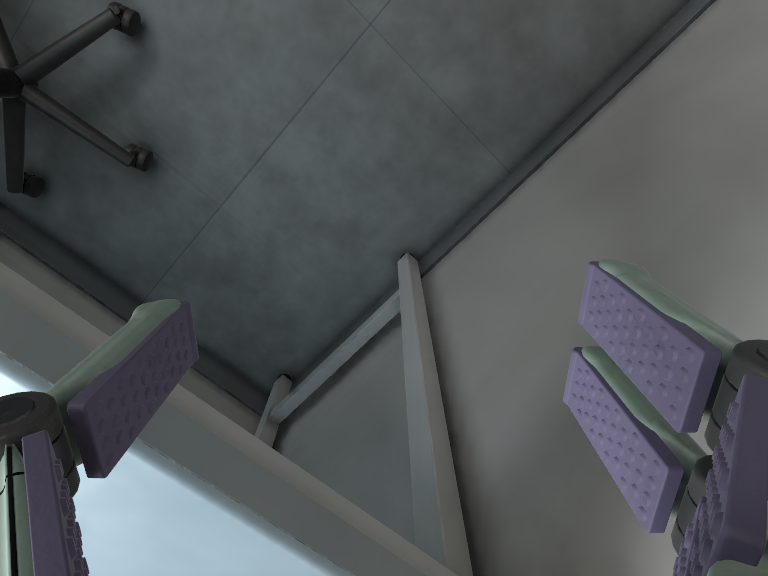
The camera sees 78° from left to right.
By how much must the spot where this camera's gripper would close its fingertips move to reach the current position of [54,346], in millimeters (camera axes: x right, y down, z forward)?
(-134, 9, 64)

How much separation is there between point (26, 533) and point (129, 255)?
1201 millimetres

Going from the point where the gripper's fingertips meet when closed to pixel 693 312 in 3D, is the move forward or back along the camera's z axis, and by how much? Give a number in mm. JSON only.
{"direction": "back", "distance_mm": 33}

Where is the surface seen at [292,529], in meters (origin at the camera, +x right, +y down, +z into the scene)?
(-0.042, 0.110, 0.216)

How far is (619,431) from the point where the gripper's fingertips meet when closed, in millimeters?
61

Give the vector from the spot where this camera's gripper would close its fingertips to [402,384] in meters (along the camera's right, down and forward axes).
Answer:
(0.030, 0.144, 0.651)

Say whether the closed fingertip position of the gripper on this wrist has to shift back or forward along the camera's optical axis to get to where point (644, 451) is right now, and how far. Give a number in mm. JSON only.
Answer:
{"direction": "back", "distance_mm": 29}

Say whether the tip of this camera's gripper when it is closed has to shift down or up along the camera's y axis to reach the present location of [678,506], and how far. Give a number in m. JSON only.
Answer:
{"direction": "down", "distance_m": 0.032}

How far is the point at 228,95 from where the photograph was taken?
98.2 centimetres

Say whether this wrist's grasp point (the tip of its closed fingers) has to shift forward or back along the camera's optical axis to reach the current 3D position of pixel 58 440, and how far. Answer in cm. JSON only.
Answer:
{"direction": "back", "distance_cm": 4.3}

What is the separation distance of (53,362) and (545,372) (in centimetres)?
46.6

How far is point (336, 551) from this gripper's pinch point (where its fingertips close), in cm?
14.8

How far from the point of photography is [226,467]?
0.701ft

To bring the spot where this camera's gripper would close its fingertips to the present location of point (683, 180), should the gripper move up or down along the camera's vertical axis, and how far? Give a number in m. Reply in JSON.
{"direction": "up", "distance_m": 0.144}

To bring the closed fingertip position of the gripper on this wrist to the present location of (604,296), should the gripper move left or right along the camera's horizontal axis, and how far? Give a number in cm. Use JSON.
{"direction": "right", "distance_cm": 5.4}

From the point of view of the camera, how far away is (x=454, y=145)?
1020mm

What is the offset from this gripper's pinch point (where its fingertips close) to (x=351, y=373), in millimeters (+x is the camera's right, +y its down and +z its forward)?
(-68, 165, 868)

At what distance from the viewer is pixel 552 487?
1.378 ft

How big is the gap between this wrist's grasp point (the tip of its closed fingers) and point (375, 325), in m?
0.851

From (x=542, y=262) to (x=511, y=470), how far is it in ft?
1.089
